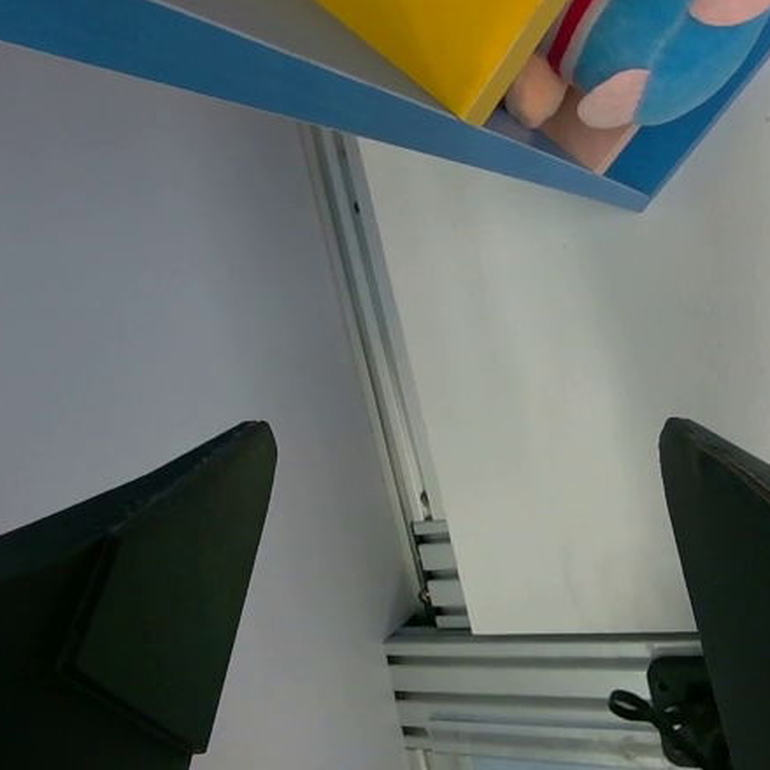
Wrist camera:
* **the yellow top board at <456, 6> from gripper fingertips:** 11 centimeters.
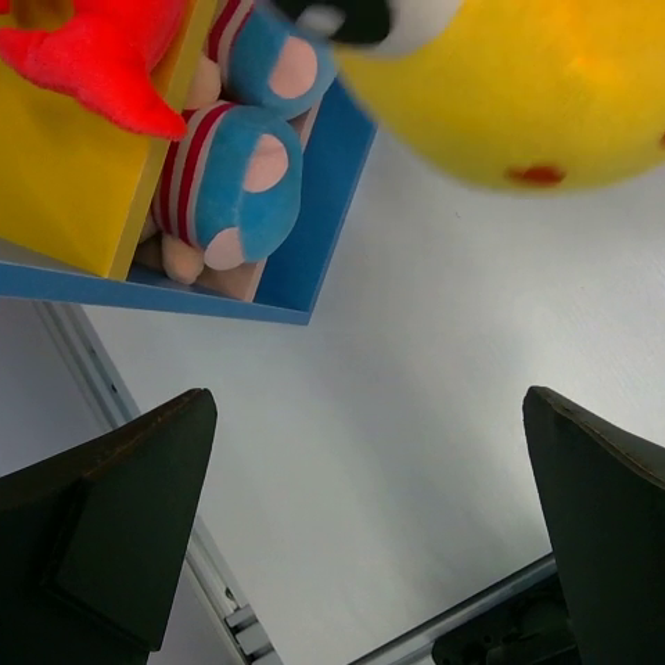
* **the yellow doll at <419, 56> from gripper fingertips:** 9 centimeters.
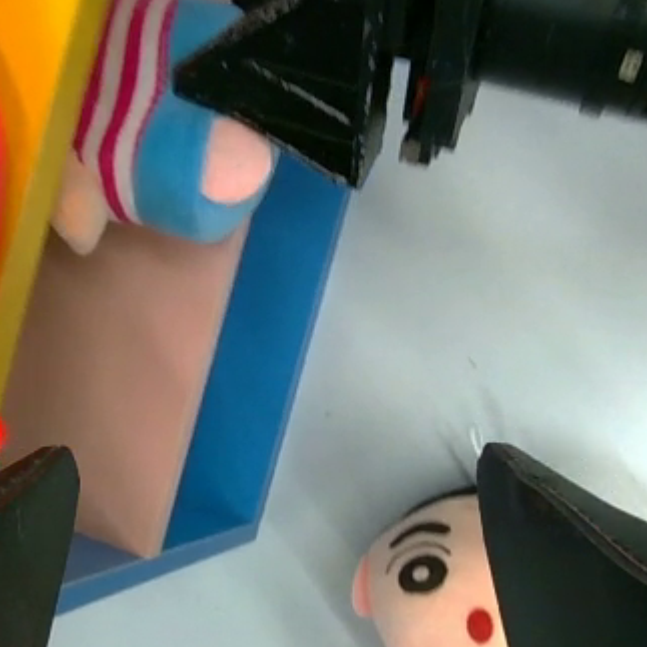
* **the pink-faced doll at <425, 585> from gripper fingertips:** 22 centimeters.
